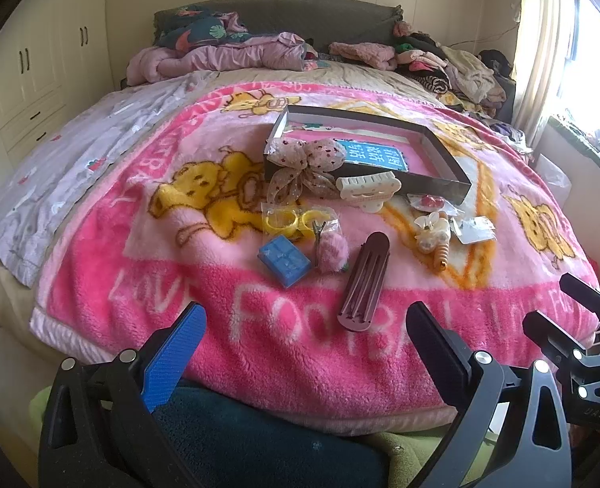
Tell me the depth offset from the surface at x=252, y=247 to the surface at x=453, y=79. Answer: 97.1 cm.
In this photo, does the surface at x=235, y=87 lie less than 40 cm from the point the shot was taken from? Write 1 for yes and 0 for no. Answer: 0
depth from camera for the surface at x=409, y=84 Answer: 102.5 cm.
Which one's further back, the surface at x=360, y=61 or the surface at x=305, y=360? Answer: The surface at x=360, y=61.
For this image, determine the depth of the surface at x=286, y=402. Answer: 17.4 cm.
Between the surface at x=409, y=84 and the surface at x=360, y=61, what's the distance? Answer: 58.4 cm.
